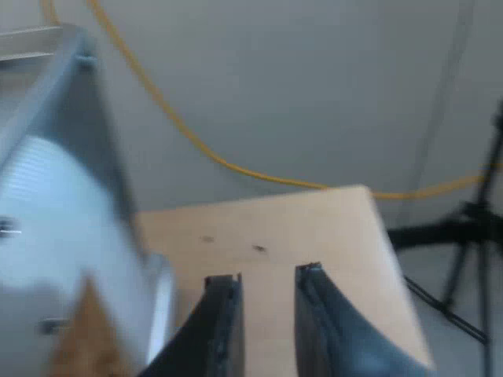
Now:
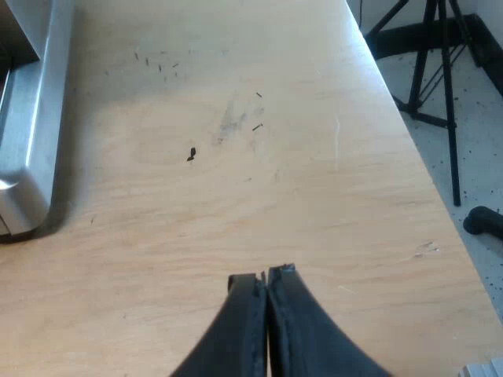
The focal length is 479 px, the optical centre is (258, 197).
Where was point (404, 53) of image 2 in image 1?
[436, 246]
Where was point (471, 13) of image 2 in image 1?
[502, 216]
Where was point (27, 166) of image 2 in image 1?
out of view
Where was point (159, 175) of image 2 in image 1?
out of view
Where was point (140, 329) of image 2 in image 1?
out of view
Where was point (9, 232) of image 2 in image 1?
out of view
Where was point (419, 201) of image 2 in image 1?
out of view
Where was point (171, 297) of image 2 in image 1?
out of view
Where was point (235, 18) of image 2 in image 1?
hidden
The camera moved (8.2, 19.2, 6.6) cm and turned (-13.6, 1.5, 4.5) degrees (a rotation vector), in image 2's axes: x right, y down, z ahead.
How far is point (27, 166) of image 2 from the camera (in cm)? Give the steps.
Same point in image 1: out of view, so can't triangulate
Depth by eye ≈ 31.4 cm
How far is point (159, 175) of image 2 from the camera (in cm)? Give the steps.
Same point in image 1: out of view, so can't triangulate
Depth by eye ≈ 36.1 cm
